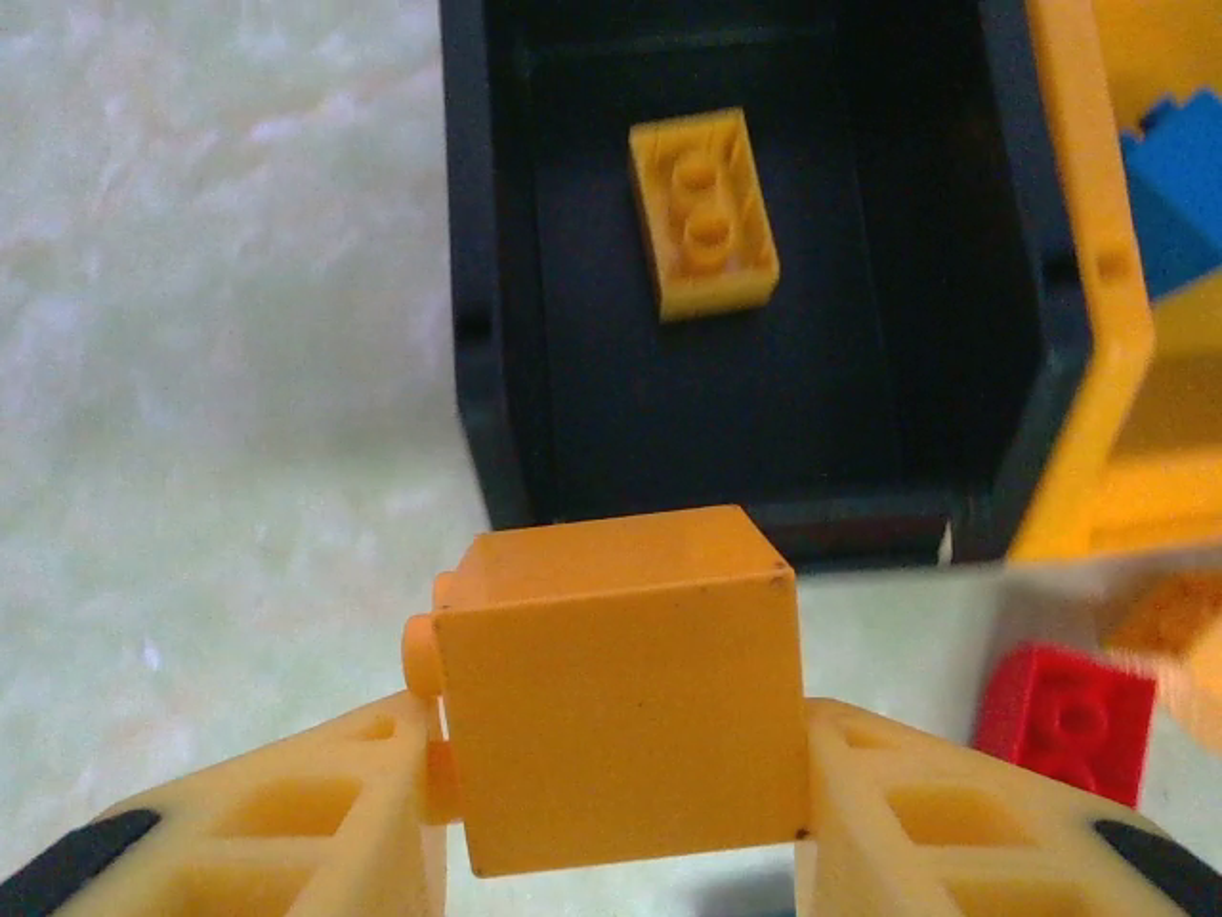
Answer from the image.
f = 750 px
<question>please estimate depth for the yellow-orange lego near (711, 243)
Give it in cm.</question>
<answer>Approximately 20.3 centimeters</answer>
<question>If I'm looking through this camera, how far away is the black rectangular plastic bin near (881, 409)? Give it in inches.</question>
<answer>Approximately 8.5 inches</answer>
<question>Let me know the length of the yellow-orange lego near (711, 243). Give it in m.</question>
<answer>Approximately 0.053 meters</answer>
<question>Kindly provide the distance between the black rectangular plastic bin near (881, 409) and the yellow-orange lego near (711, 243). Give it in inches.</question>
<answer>Approximately 2.7 inches</answer>
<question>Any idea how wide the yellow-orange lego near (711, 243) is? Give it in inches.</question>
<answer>Approximately 1.3 inches</answer>
